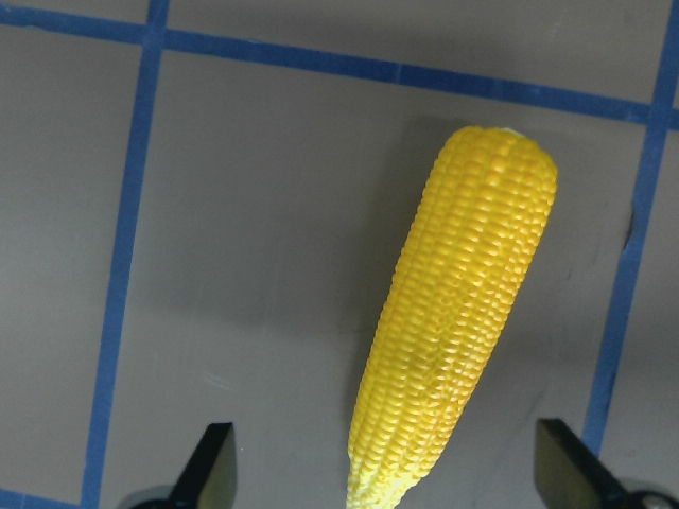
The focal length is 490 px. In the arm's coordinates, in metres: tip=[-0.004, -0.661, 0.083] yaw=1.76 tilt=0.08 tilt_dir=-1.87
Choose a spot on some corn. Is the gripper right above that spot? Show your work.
Corn: at (484, 209)
Spot straight below the gripper: (379, 392)
Offset right in the image ≈ 0.039 m
Offset up in the image ≈ 0.073 m
Image right, in the arm's axes = (cos(yaw), sin(yaw)) = (cos(1.76), sin(1.76)) = (-0.188, 0.982)
Image up, in the arm's axes = (-sin(yaw), cos(yaw)) = (-0.982, -0.188)
Move = offset right × image right + offset up × image up = 0.039 × (-0.188, 0.982) + 0.073 × (-0.982, -0.188) = (-0.079, 0.025) m
Target = tip + move = (-0.004, -0.661) + (-0.079, 0.025) = (-0.083, -0.636) m
Length of the move = √((-0.079)² + 0.025²) = 0.083 m
Lined up (within 0.02 m)? 0.083 ≥ 0.02, so no
